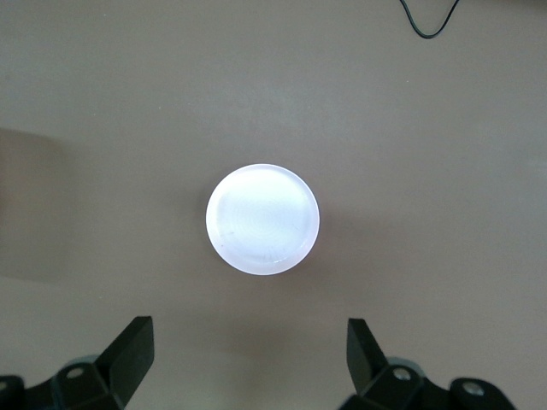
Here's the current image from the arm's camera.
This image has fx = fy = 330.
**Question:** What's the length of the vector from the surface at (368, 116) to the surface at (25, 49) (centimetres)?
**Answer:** Approx. 56.2 centimetres.

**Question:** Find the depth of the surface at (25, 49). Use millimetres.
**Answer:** Approx. 526 millimetres.

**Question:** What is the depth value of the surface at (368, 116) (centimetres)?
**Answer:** Approx. 53.2 centimetres.

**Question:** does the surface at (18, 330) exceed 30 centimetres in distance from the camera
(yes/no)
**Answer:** Yes.

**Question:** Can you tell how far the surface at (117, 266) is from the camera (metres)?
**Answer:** Approx. 0.577 metres.

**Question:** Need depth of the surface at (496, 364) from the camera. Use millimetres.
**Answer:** Approx. 592 millimetres.

